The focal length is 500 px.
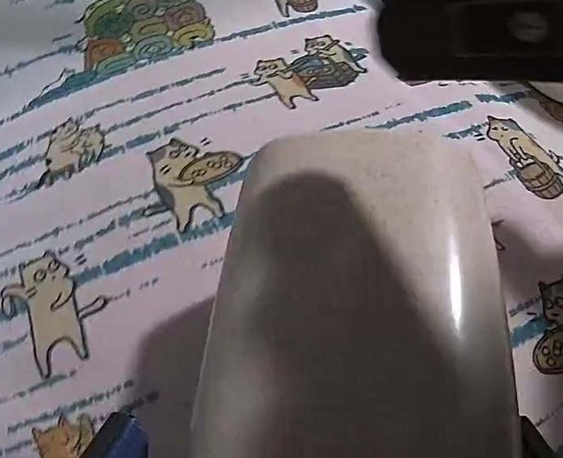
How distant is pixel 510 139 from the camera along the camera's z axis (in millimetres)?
209

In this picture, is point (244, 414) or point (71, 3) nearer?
point (244, 414)

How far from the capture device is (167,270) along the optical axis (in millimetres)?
175

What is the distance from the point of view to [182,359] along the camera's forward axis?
0.508ft

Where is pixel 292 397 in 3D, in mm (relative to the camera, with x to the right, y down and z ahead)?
(2, 28, 80)

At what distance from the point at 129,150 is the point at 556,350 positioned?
0.192 m

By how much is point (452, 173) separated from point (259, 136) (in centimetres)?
12.4

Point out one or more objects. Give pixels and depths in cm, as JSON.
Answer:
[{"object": "speckled beige cup", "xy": [358, 360], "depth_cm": 8.1}, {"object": "cat-print cloth", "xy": [157, 14], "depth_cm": 25.7}]

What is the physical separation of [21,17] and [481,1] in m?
0.232

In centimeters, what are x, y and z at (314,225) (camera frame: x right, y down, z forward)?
(0.6, -0.1, 9.7)

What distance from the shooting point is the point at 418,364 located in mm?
80

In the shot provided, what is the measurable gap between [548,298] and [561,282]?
1.0cm

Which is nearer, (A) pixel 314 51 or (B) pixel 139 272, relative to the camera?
(B) pixel 139 272

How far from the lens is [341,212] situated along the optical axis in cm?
9.8

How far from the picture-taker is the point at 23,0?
211 mm

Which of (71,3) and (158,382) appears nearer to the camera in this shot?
(158,382)

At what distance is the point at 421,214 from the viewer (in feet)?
0.317

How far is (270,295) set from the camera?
0.092 meters
